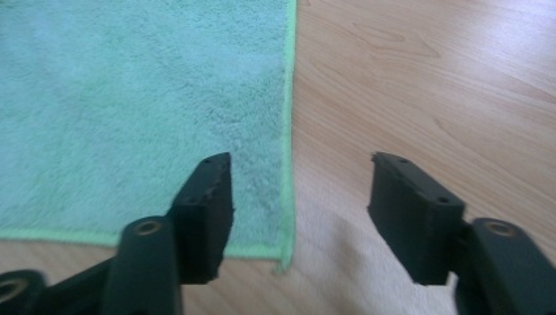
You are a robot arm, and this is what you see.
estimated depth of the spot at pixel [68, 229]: 14.0 cm.
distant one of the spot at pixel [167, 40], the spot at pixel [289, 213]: The spot at pixel [167, 40].
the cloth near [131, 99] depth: 17.7 cm.
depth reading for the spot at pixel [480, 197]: 13.9 cm.
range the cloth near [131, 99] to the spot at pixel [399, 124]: 16.1 cm.
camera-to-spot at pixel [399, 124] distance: 16.1 cm.
